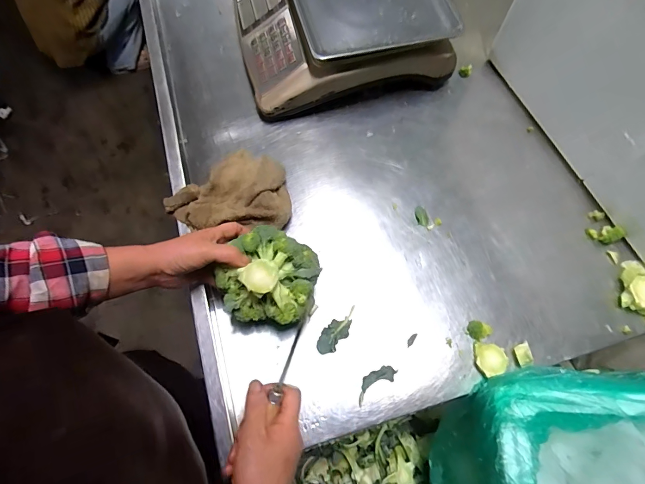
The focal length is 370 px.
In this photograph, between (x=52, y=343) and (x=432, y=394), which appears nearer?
(x=52, y=343)

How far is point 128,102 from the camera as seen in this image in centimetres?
149.6

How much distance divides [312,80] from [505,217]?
0.372 m

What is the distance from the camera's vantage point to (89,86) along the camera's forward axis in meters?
1.624

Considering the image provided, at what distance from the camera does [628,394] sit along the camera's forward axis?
0.430 metres

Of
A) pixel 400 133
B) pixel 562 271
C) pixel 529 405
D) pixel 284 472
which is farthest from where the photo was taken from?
pixel 400 133

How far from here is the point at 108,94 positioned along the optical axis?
158.4cm

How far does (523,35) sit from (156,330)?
1286 millimetres

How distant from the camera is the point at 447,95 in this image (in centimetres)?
66.5

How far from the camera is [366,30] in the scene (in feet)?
1.891

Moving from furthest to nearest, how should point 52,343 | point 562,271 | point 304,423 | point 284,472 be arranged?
point 562,271
point 304,423
point 284,472
point 52,343

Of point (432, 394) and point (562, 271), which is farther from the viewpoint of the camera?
point (562, 271)

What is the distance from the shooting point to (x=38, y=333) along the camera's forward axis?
226mm

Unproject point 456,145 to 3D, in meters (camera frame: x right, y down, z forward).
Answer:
(0.225, -0.163, 0.613)

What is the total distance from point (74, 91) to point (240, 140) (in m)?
1.440

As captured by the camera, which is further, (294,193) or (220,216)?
(294,193)

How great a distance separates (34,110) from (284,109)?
1.534 metres

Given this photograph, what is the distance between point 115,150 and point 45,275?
131.1 centimetres

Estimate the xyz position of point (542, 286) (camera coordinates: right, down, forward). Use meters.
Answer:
(0.319, 0.064, 0.530)

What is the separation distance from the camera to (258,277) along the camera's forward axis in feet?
1.373

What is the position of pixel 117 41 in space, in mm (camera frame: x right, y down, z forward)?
(-819, -802, 1461)

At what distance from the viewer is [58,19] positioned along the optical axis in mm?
1307

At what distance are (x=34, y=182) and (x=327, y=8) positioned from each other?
147.3 cm
